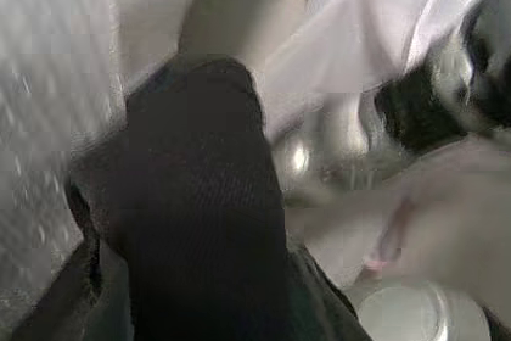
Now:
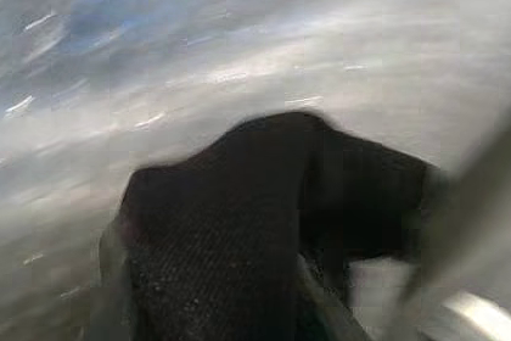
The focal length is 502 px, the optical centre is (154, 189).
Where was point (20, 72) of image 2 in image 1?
out of view
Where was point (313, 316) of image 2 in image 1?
on the gripper
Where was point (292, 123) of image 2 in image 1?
on the gripper
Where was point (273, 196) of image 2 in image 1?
on the gripper
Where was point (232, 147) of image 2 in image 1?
on the gripper
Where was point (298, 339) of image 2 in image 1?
on the gripper
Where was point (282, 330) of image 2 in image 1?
on the gripper
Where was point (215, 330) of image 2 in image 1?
on the gripper
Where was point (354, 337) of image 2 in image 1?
on the gripper
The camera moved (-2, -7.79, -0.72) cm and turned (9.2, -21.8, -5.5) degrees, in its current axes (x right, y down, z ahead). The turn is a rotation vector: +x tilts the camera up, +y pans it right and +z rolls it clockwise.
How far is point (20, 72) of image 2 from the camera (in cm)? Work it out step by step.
Match in image 1: out of view, so can't triangulate
Depth: about 10.2 cm
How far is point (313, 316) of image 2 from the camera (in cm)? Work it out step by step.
Match in image 1: it moves with the camera, so can't triangulate
Depth: about 6.3 cm
